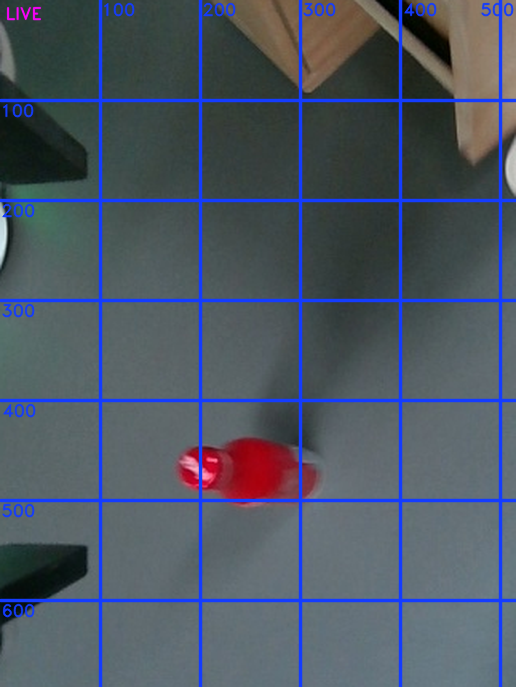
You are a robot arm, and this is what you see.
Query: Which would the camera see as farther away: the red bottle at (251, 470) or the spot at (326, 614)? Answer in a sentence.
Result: The more distant is the spot at (326, 614).
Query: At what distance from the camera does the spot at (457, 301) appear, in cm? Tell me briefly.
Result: Roughly 53.9cm from the viewpoint.
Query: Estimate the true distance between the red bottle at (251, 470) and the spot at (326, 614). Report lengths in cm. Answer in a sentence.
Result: It comes to 18.8cm.
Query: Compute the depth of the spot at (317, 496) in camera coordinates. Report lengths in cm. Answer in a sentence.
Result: It's about 55.2cm away.
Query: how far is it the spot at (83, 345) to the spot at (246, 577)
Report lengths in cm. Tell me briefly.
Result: Around 31.1cm.
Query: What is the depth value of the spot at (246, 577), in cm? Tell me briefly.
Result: 56.3cm.
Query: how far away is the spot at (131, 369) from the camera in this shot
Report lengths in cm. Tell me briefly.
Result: Depth: 66.3cm.
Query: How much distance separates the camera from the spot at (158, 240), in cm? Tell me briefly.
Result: 68.2cm, roughly.
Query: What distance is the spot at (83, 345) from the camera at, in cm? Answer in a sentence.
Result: I'd estimate 69.4cm.
